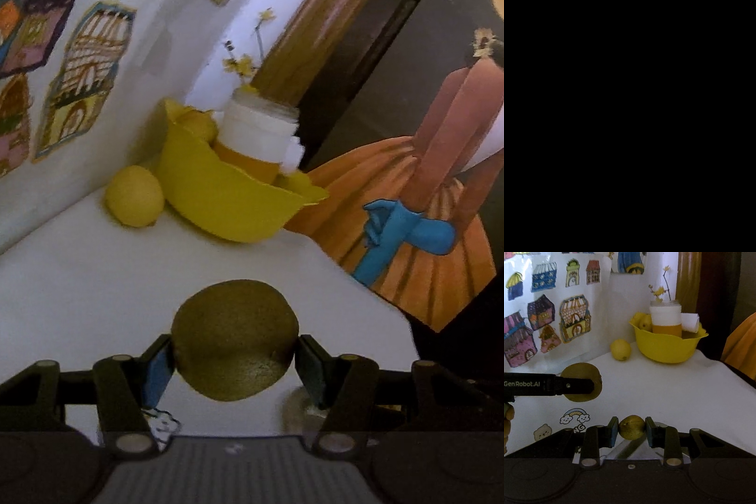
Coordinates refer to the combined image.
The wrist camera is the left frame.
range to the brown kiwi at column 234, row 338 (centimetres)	12.8
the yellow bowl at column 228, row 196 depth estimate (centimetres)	33.3
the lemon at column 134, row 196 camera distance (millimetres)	295
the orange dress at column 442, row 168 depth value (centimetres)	64.8
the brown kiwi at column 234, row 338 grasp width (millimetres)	52
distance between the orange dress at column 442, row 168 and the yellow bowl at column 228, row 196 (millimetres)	580
